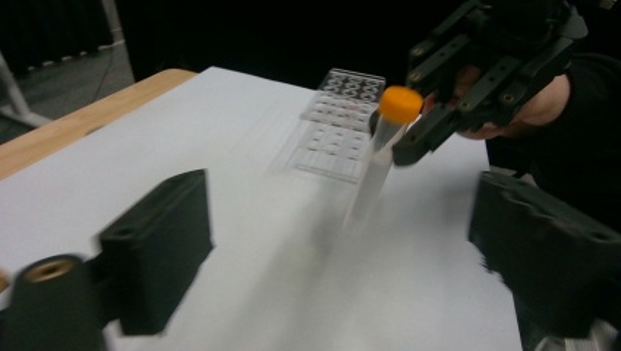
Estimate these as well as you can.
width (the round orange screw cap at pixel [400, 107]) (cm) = 2.1
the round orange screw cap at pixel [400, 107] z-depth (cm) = 16.2
